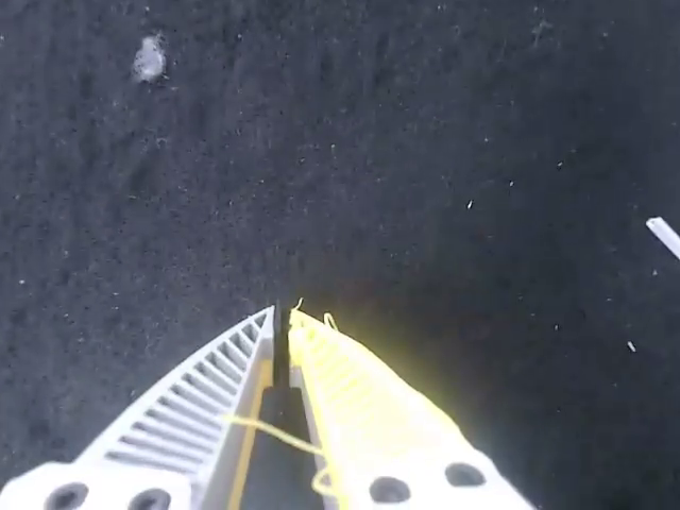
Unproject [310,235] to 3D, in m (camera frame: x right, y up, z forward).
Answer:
(-0.004, 0.004, 0.143)

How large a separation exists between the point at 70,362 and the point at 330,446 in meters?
0.10

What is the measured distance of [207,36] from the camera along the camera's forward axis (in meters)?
0.15

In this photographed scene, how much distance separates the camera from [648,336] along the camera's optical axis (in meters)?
0.14

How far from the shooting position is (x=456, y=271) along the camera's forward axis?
0.461 ft

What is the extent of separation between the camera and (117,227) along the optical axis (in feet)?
0.48

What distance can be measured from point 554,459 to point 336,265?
0.08 m

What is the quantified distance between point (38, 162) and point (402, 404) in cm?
13.1

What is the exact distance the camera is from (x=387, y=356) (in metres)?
0.14

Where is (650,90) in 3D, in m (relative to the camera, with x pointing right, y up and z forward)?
(0.095, 0.046, 0.142)

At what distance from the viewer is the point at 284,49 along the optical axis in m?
0.15

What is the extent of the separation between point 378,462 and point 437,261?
74 millimetres

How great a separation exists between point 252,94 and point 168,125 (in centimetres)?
2.8

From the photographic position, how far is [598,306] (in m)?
0.14

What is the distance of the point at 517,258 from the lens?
14.0cm

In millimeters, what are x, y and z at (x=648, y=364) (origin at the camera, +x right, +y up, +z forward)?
(90, -33, 136)

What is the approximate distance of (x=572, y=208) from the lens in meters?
0.14

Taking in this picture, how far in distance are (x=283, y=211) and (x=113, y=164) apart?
0.179ft
